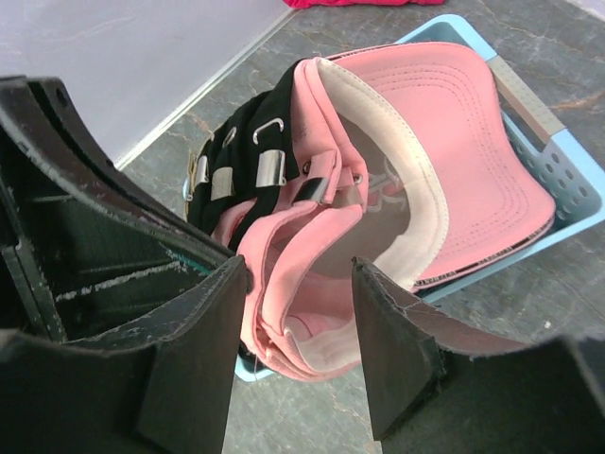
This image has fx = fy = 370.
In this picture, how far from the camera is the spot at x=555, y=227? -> About 29.5 centimeters.
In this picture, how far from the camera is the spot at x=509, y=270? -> About 31.3 centimeters.
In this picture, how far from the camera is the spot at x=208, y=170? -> About 25.0 centimeters.
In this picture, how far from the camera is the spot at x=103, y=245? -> About 14.7 centimeters.
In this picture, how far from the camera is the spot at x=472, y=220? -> About 25.1 centimeters.
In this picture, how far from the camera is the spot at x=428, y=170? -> About 26.3 centimeters.
